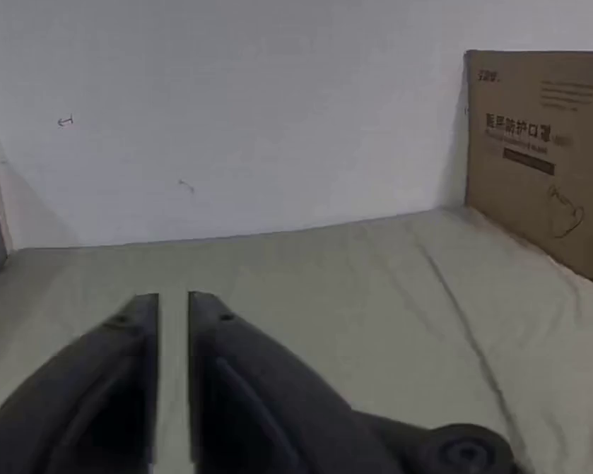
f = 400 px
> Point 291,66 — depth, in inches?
around 40.8 inches
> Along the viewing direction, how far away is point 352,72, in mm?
around 1085 millimetres
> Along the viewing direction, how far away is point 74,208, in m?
around 1.049 metres
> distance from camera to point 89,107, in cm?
around 94.8 centimetres
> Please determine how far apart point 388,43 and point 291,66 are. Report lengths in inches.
around 12.0 inches
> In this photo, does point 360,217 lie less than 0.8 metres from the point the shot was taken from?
no
